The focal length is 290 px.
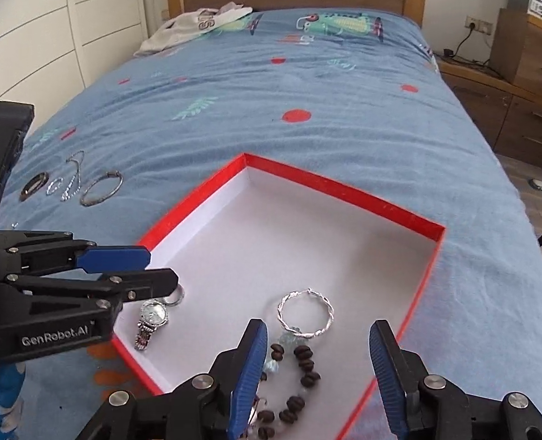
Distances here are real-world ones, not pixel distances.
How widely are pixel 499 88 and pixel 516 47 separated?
0.905ft

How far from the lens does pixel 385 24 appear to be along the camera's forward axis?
0.971 metres

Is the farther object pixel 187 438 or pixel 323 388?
pixel 323 388

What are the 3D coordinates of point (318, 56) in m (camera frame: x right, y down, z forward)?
(0.114, -0.464, 0.716)

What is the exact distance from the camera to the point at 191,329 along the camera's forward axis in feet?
0.652

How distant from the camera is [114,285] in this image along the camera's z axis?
0.431ft

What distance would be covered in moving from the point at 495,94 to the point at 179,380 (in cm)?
160.3

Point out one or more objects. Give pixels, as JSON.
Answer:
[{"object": "twisted silver hoop", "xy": [306, 314]}, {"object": "bead bracelet", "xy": [293, 383]}, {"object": "small ring", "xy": [34, 185]}]

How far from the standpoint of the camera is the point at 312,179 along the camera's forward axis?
246 mm

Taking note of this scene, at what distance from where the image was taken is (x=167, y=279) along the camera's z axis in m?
0.170

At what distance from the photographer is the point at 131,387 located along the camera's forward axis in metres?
0.169

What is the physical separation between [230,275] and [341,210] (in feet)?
0.350

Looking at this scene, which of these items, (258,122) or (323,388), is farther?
(258,122)

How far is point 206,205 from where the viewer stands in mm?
268

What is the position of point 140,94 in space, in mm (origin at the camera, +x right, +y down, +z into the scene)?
(-332, -314, 620)

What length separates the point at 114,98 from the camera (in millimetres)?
652

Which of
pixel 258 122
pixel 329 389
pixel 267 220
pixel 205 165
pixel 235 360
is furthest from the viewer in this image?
pixel 258 122

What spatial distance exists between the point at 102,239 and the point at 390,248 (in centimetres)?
28.5
